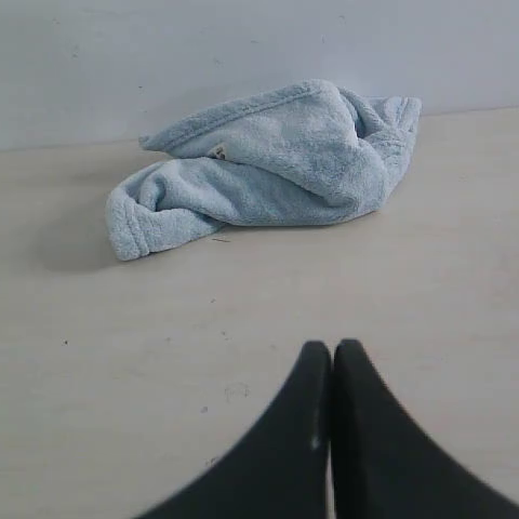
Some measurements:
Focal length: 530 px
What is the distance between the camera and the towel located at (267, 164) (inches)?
18.7 inches.
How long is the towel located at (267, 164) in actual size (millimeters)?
294 millimeters.
